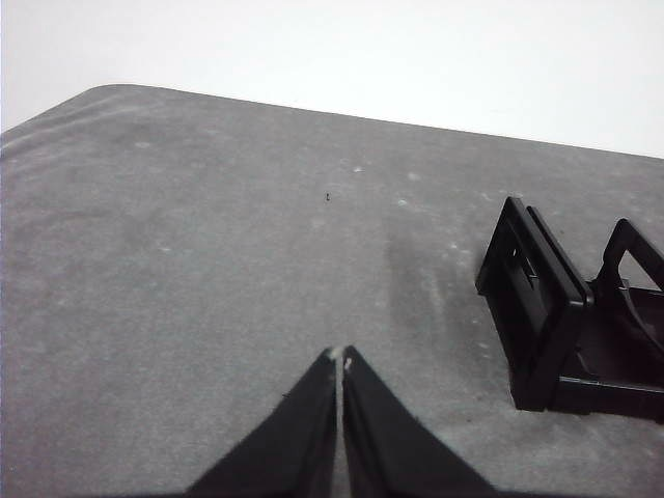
Is distance camera to the spot at pixel column 334, row 146 smaller than 30 inches? (yes/no)
yes
How far does the camera sit from the spot at pixel column 375, row 214? No need to be exact.
18 inches
Is the spot at pixel column 344, row 226 more in the foreground than the spot at pixel column 18, row 410? (yes/no)
no
I'm checking: the spot at pixel column 327, row 126 further than 50 inches from the camera? (yes/no)
no
So how far away from us is the spot at pixel column 148, row 460 in this picture? No need to be exact.
9 inches
